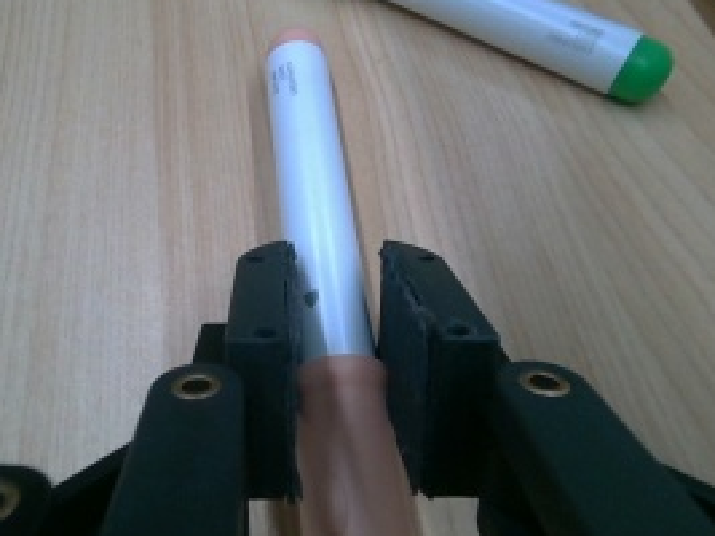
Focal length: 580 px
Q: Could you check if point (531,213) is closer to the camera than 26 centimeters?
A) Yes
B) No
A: A) Yes
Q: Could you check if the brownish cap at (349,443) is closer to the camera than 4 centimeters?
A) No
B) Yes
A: A) No
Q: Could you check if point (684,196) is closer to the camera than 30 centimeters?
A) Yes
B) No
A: A) Yes
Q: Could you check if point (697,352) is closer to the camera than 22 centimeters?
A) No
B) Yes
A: B) Yes
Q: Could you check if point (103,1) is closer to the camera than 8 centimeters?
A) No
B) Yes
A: A) No
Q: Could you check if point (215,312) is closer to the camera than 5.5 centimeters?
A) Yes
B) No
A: B) No
